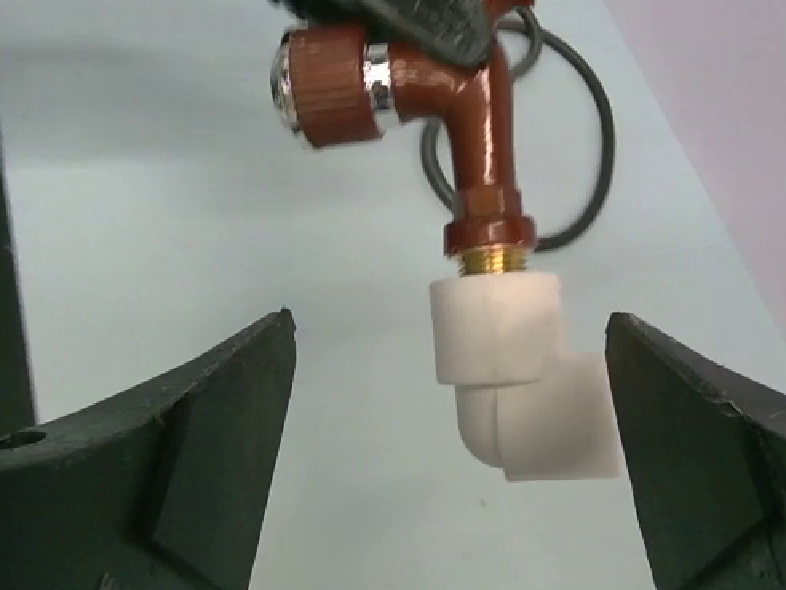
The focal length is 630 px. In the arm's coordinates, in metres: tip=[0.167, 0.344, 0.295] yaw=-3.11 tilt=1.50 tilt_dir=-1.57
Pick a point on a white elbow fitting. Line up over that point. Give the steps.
White elbow fitting: pixel (534, 402)
Going straight down, the gripper lands at: (234, 528)
Gap right in the image ~ 0.030 m
Gap up in the image ~ -0.011 m, ignoring height (the point only appears above the landing spot because of the viewpoint)
Image right, in the arm's axes = (cos(yaw), sin(yaw)) = (cos(-3.11), sin(-3.11)) = (-1.000, -0.032)
Image up, in the arm's axes = (-sin(yaw), cos(yaw)) = (0.032, -1.000)
Move = gap right * image right + gap up * image up = 0.030 * (-1.000, -0.032) + (-0.011) * (0.032, -1.000) = (-0.030, 0.010) m
Goal = tip + move = (0.167, 0.344) + (-0.030, 0.010) = (0.137, 0.354) m
Distance to move = sqrt((-0.030)**2 + 0.010**2) = 0.032 m
Lined up already (within 0.02 m)? 0.032 >= 0.02, so no
